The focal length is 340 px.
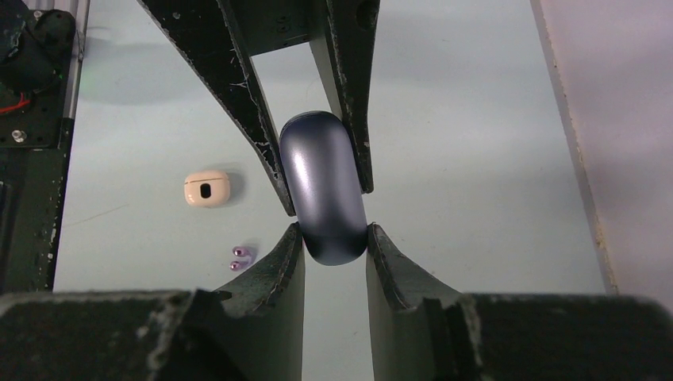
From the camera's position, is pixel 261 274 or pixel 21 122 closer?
pixel 261 274

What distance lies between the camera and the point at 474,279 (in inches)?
17.79

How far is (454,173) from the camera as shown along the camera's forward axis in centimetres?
48.8

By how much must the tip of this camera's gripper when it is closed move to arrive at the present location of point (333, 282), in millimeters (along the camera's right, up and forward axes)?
(-7, -96, 278)

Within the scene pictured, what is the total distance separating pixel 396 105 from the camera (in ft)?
1.653

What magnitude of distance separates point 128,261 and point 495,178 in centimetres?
49.8

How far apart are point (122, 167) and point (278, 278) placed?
43.3 cm

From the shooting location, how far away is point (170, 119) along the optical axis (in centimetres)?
45.4

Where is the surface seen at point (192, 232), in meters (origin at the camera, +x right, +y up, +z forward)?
(-0.182, -0.050, 0.421)

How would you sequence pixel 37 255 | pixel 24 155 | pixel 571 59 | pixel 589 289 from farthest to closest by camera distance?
pixel 571 59 > pixel 589 289 > pixel 24 155 > pixel 37 255

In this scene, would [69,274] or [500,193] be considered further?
[500,193]

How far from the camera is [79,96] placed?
446 mm

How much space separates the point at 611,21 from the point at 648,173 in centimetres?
22.2

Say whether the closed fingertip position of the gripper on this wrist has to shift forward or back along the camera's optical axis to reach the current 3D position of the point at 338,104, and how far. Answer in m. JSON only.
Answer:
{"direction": "back", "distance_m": 0.019}

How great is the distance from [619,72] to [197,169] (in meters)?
0.592

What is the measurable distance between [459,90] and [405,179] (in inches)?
6.92

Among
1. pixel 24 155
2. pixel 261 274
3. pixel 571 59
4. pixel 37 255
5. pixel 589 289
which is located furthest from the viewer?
pixel 571 59

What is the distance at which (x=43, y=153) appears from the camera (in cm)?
41.9

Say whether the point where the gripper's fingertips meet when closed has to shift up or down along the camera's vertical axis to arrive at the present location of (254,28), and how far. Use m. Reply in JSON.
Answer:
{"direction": "up", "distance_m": 0.076}

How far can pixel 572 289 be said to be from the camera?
468 mm

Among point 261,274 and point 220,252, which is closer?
point 261,274

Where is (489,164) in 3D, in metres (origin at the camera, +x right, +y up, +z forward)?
(0.220, 0.040, 0.500)

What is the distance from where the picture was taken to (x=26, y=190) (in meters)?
0.406

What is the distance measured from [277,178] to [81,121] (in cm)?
43.9

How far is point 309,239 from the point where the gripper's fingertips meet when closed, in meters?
0.021

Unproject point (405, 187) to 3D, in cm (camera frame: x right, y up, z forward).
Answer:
(9.2, 0.6, 47.3)

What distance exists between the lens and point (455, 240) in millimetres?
463
